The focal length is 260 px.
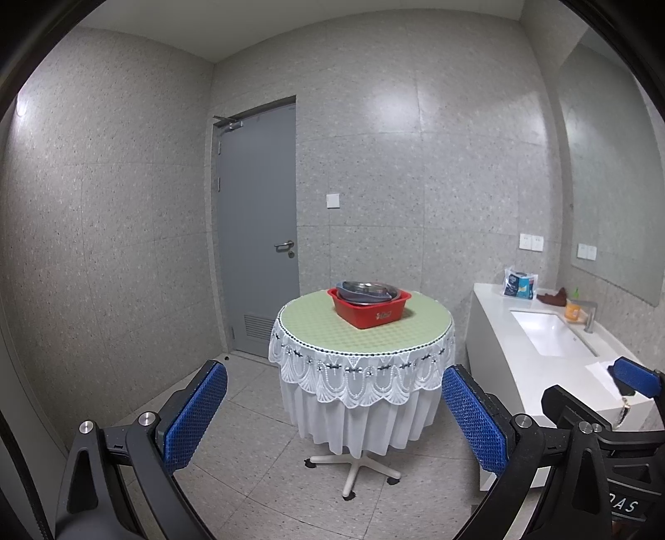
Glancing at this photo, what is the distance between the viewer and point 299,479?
1093 millimetres

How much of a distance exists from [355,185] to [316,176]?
0.27 meters

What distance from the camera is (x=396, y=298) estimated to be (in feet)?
2.74

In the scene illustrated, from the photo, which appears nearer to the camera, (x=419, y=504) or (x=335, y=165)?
(x=419, y=504)

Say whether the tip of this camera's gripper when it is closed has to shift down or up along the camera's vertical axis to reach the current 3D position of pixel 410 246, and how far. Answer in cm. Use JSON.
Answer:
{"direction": "up", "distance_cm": 28.3}

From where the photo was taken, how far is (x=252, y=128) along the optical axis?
1.65 metres

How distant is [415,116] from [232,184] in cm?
141.8

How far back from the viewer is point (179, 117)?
1472 millimetres

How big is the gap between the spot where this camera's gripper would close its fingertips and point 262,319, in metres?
2.00

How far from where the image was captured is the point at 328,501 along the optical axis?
3.129 ft

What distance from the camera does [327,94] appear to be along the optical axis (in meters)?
1.41

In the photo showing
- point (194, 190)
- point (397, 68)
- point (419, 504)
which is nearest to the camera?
point (419, 504)

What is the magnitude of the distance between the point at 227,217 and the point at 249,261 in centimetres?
40.9

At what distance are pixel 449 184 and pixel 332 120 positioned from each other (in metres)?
0.85

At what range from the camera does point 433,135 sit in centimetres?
130.2

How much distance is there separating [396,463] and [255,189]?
6.593 ft

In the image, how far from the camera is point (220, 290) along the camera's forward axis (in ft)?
6.91

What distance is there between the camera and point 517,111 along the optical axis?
1.06 metres

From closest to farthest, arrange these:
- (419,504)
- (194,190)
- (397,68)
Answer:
1. (419,504)
2. (397,68)
3. (194,190)

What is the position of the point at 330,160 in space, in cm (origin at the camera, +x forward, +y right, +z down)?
(153.0, -2.7, -81.7)

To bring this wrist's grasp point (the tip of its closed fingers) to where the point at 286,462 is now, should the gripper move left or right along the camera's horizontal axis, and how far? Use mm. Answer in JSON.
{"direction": "left", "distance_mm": 264}

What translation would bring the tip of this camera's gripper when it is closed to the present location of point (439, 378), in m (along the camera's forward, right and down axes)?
(0.551, 0.301, 0.225)

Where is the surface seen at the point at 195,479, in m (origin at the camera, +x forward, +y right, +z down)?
(0.981, -0.752, 1.038)

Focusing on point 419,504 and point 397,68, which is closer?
point 419,504

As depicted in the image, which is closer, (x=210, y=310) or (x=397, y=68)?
(x=397, y=68)

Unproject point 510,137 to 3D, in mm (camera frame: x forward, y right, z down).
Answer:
(1133, 1076, -926)

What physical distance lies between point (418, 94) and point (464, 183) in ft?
2.14
